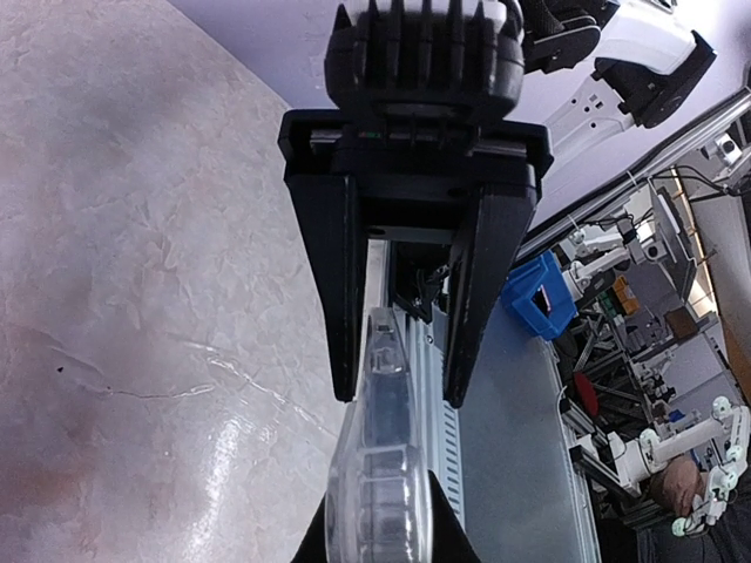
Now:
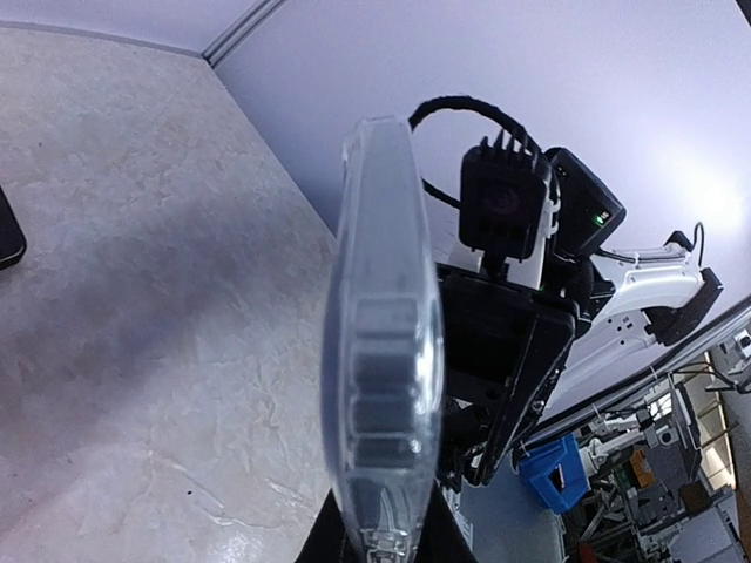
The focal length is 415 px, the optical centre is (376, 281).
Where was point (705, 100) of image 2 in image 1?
out of view
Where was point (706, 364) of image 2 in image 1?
[689, 168]
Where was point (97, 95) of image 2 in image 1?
out of view
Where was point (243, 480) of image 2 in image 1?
[132, 340]
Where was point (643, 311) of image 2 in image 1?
[614, 86]
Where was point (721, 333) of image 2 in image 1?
[700, 136]
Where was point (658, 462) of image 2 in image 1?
[644, 284]
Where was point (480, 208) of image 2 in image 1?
moved
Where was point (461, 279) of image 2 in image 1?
moved
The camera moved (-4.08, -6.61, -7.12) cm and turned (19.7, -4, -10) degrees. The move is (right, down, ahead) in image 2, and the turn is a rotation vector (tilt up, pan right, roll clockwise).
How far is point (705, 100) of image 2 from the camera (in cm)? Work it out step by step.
Same point in image 1: out of view, so can't triangulate
Estimated depth ~ 52.5 cm
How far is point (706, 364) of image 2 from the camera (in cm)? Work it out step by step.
Same point in image 1: (689, 168)
Lens distortion: too large to triangulate
Estimated depth ~ 65.2 cm
